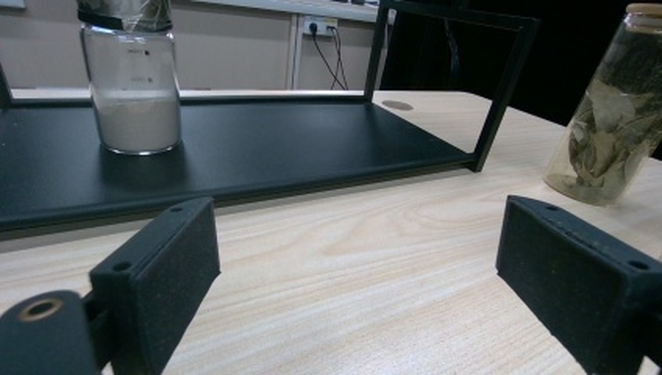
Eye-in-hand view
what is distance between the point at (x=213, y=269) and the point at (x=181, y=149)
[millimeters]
206
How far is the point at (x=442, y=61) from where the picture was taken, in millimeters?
1471
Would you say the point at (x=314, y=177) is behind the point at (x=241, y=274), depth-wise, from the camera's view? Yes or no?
yes
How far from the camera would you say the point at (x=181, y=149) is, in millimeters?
273
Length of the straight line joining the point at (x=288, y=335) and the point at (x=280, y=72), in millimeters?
1631
